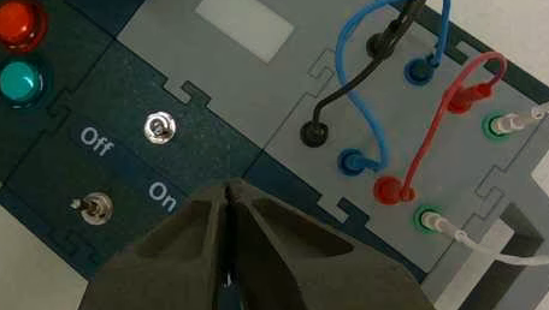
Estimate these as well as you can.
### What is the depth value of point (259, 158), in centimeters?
26 cm from the camera.

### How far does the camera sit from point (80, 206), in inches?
Depth: 9 in.

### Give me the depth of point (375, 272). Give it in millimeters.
Looks like 87 mm.

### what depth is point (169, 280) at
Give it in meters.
0.08 m, roughly.

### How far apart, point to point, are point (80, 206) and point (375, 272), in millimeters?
Roughly 190 mm in a straight line.

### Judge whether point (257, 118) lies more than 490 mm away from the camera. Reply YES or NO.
NO

